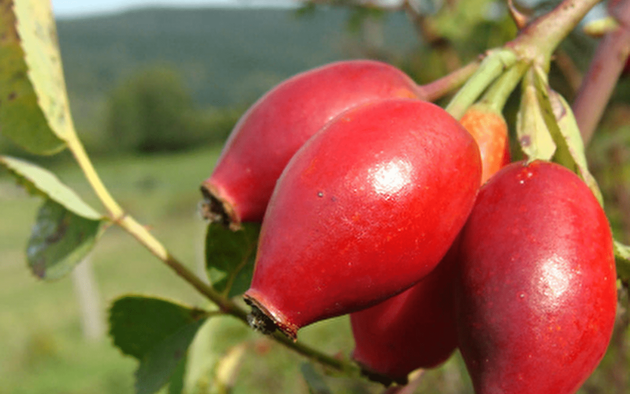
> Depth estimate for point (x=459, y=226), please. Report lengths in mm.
Looks like 82 mm.
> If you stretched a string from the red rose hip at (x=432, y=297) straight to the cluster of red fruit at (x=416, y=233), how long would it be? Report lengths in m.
Roughly 0.01 m in a straight line.
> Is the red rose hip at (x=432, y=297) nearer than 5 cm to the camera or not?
no
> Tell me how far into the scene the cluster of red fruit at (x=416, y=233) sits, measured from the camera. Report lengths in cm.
Depth: 8 cm.
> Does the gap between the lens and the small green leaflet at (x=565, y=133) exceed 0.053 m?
yes
